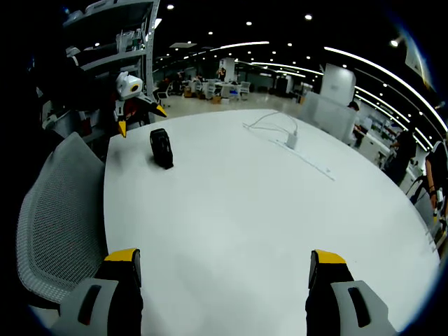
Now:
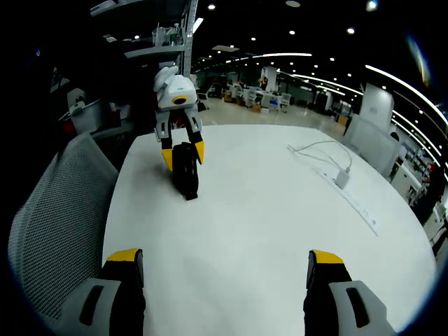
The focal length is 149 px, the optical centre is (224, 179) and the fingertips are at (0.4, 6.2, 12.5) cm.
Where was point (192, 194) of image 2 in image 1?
[169, 167]
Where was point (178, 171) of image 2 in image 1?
[156, 151]
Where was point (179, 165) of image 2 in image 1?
[157, 145]
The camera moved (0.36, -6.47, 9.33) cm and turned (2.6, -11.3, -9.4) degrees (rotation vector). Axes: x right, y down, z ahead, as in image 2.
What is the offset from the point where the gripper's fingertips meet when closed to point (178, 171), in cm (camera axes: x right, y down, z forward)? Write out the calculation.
In image 1: (156, 151)
Lens distortion: too large to triangulate
Estimated depth ≈ 27.7 cm
Right of the camera ≈ -9.0 cm
Down from the camera ≈ -1.4 cm
From the fingertips = (right, down, depth) - fingertips = (-9.0, -1.4, 27.7) - (0.4, 6.2, 12.5) = (-9.4, -7.6, 15.2) cm
Between the fingers? no
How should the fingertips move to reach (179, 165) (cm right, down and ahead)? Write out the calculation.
In image 1: (157, 145)
Lens distortion: too large to triangulate
Estimated depth ≈ 27.2 cm
Right of the camera ≈ -8.5 cm
Down from the camera ≈ -2.6 cm
From the fingertips = (right, down, depth) - fingertips = (-8.5, -2.6, 27.2) - (0.4, 6.2, 12.5) = (-8.9, -8.8, 14.7) cm
Between the fingers? no
